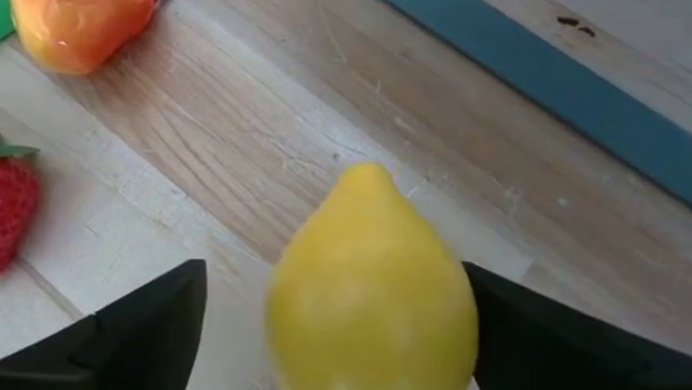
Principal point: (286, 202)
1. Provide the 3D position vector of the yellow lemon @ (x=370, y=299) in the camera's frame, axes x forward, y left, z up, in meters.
(0.080, -0.015, -0.017)
